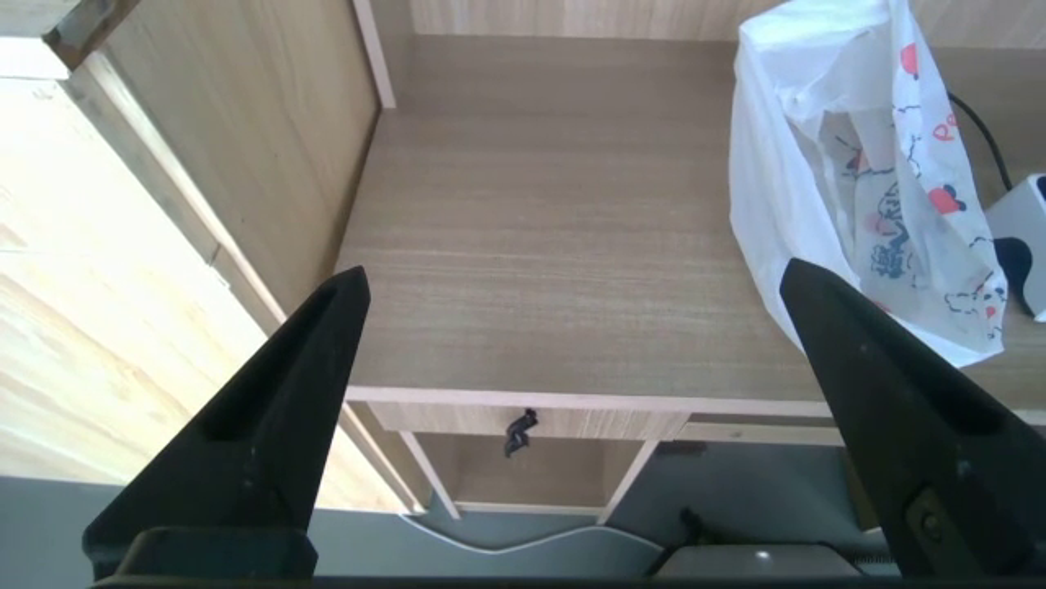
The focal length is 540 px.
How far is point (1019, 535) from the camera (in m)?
0.070
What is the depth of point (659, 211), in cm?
49.8
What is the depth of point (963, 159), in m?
0.440
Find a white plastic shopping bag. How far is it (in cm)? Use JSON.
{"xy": [852, 179], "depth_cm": 51.6}
